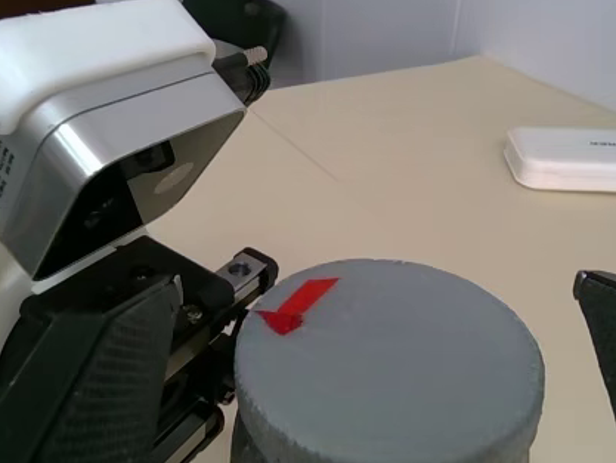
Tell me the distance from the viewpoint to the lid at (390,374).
about 9.6 cm

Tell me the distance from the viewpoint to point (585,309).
about 9.6 cm

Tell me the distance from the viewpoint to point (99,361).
about 7.0 cm

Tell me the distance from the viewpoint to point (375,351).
about 10.0 cm

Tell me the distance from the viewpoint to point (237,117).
about 12.1 cm

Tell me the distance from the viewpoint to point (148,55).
about 11.0 cm

